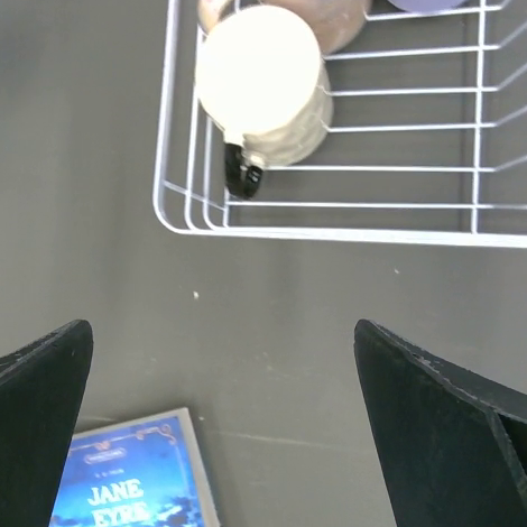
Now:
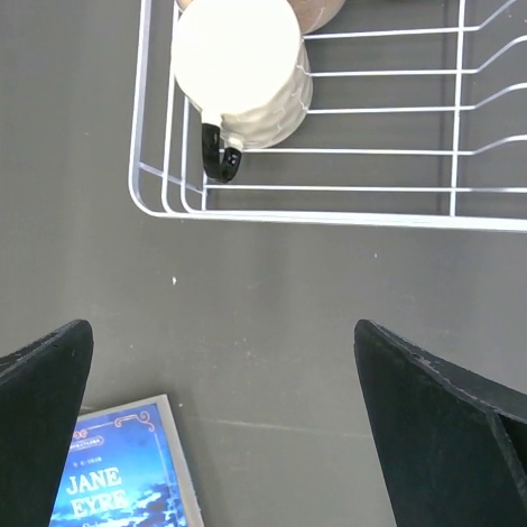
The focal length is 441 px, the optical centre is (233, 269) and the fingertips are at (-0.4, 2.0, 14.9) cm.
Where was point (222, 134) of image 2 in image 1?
[243, 153]
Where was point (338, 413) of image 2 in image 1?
[357, 428]
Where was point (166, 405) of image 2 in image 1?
[187, 418]
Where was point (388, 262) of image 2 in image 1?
[410, 279]
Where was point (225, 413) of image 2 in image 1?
[245, 427]
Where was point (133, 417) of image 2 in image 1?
[155, 430]
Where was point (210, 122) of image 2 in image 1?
[232, 142]
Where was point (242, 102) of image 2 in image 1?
[264, 121]
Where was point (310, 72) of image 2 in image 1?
[330, 92]
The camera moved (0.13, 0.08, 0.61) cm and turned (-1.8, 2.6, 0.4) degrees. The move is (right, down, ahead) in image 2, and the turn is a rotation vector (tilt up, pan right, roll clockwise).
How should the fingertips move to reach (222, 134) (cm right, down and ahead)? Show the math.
Match in image 1: (243, 153)
Lens distortion: small
Corrected for the turn = (243, 153) rotated by (1.8, -2.6, -0.4) degrees = (222, 138)
Shift in y = 138 - 134 = 4 px, too small to triangulate
Estimated depth ≈ 31.7 cm
Right of the camera = (x - centre x) × depth / focal length = (222 - 233) × 31.7 / 441 = -0.8 cm
Down from the camera = (y - centre y) × depth / focal length = (134 - 269) × 31.7 / 441 = -9.7 cm
Offset = (right, down, depth) - fingertips = (-0.8, -9.7, 31.7) - (-0.4, 2.0, 14.9) = (-0.4, -11.7, 16.8) cm
Between the fingers? no
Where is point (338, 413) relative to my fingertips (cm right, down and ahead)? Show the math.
Match in image 1: (357, 428)
Lens distortion: small
Corrected for the turn = (357, 428) rotated by (1.8, -2.6, -0.4) degrees = (336, 410)
Shift in y = 410 - 413 = -3 px, too small to triangulate
Estimated depth ≈ 35.2 cm
Right of the camera = (x - centre x) × depth / focal length = (338 - 233) × 35.2 / 441 = 8.4 cm
Down from the camera = (y - centre y) × depth / focal length = (413 - 269) × 35.2 / 441 = 11.5 cm
Offset = (right, down, depth) - fingertips = (8.4, 11.5, 35.2) - (-0.4, 2.0, 14.9) = (8.8, 9.5, 20.3) cm
Between the fingers? no
